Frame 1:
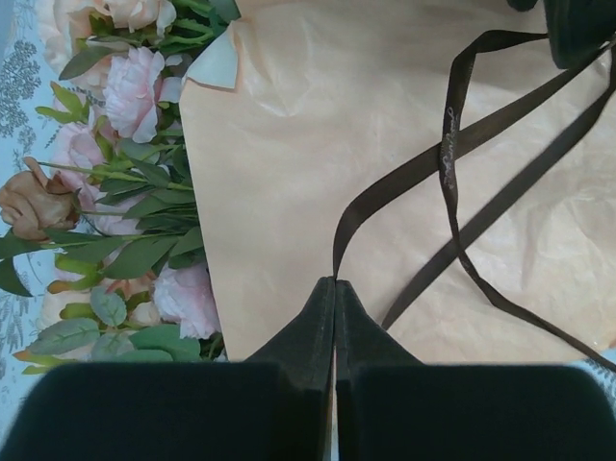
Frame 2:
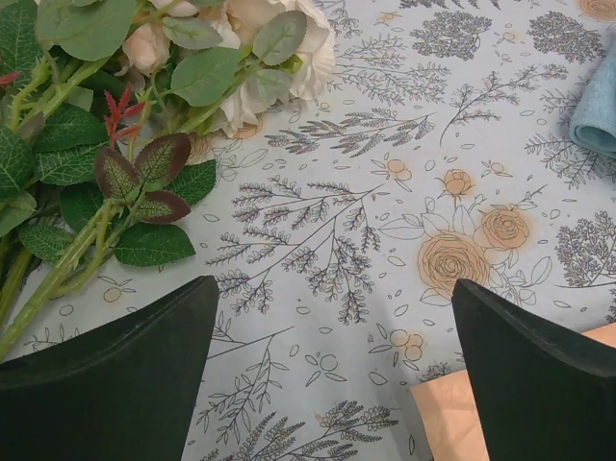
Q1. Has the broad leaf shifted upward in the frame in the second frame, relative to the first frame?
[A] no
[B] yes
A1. [B] yes

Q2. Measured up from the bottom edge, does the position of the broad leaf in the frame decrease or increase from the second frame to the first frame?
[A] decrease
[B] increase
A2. [A] decrease

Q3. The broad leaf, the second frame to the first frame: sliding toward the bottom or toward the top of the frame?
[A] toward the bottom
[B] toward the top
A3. [A] toward the bottom

